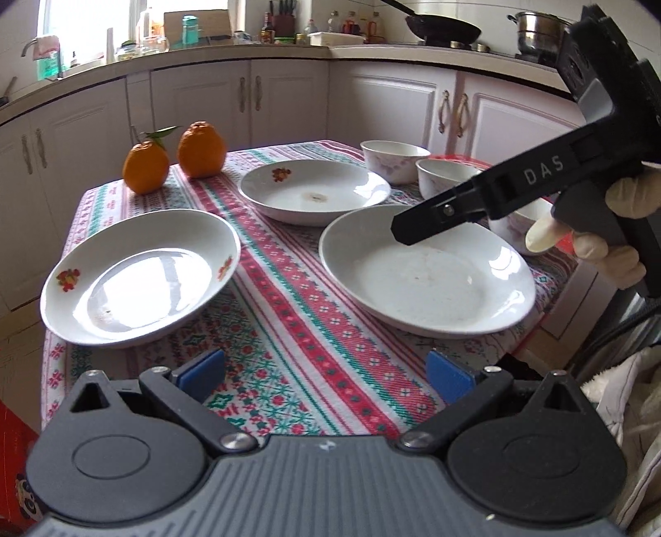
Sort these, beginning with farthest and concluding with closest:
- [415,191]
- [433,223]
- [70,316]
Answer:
1. [415,191]
2. [70,316]
3. [433,223]

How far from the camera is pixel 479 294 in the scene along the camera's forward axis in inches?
9.55

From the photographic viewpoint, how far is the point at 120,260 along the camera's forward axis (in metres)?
0.256

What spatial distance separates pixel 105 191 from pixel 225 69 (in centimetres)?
77.2

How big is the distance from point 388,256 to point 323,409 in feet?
0.532

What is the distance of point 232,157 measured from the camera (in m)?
0.550

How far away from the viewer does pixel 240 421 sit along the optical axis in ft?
0.499

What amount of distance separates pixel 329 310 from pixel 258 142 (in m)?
1.124

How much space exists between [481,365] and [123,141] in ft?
3.759

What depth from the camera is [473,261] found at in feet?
0.907

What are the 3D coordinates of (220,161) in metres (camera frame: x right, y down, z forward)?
(-0.170, -0.186, 0.447)

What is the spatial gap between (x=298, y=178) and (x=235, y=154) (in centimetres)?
23.2

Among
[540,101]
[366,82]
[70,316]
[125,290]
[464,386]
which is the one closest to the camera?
[464,386]

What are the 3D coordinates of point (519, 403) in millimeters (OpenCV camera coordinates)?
(61, 40, 78)

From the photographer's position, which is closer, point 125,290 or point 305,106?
point 125,290

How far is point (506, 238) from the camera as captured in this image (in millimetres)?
303

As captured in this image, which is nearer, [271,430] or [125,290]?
[271,430]

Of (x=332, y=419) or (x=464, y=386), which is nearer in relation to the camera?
(x=464, y=386)

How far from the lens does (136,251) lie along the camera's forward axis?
26.7cm

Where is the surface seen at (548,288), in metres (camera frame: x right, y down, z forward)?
(0.229, 0.011, 0.258)

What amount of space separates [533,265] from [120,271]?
0.434 meters

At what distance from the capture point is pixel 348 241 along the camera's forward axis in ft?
0.889

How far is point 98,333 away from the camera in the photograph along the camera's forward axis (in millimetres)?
175
